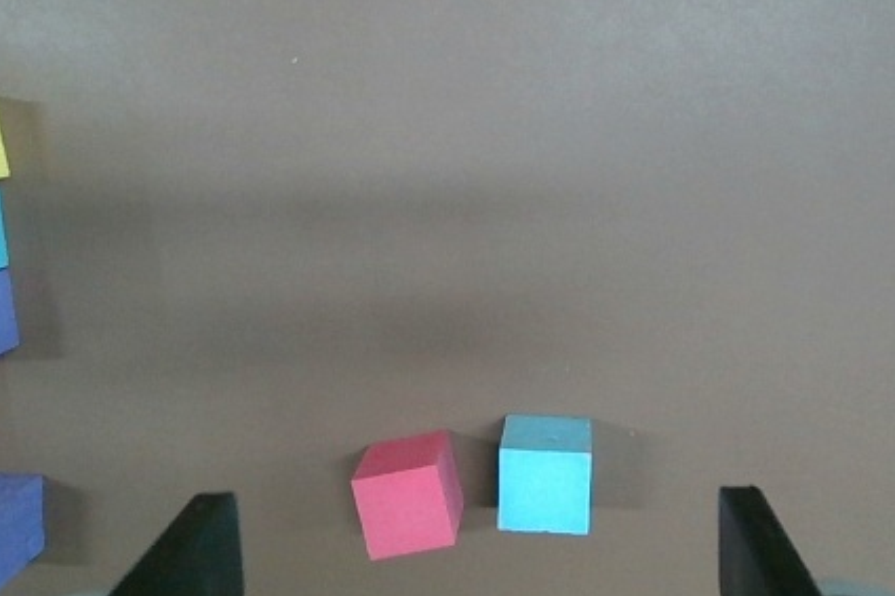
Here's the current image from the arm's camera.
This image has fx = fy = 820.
Operator: Distance the end effector must still advance to draw level with the pink block @ (407, 485)?
Robot: About 0.363 m.
Operator: Looking down the gripper's axis, how far ahead of the tips is the light blue block @ (546, 451)?
Robot: About 0.363 m.
Operator: Please say if the light blue block @ (546, 451) is on the left or right of the tool.
Robot: Right.
Operator: How far is the pink block @ (407, 485) laterally from where the fingertips are?
Robot: Left by 0.071 m.
